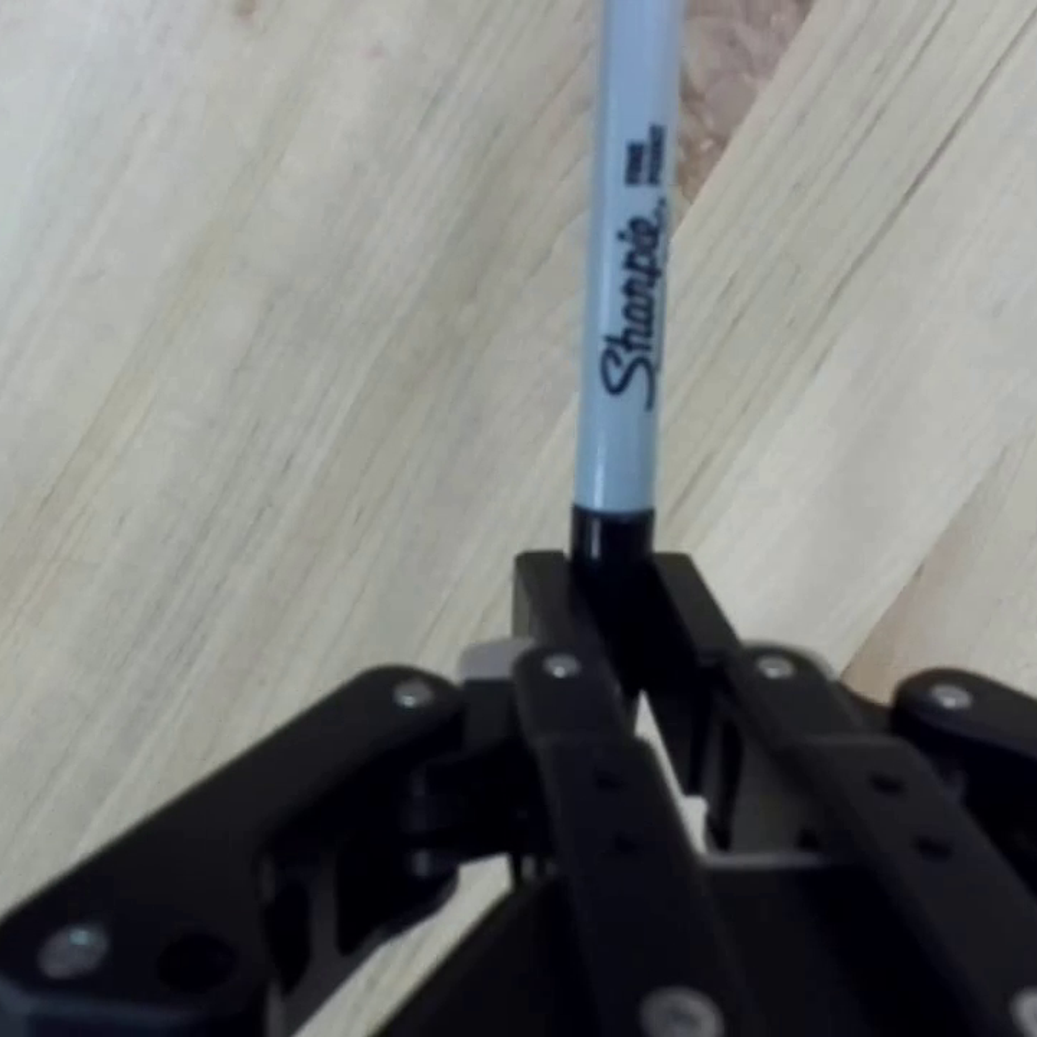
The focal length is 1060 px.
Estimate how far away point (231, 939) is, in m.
0.086
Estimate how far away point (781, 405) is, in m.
0.234
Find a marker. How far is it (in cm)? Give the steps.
Position in the image: (608, 376)
Edges: (587, 281), (664, 285)
Apparent span = sqrt((664 - 587)^2 + (285 - 281)^2) = 77 px
Actual span ≈ 1.1 cm
Distance from the camera = focal length * actual span / apparent span = 1060 * 1.1 / 77 = 15.1 cm
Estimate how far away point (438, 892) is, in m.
0.123
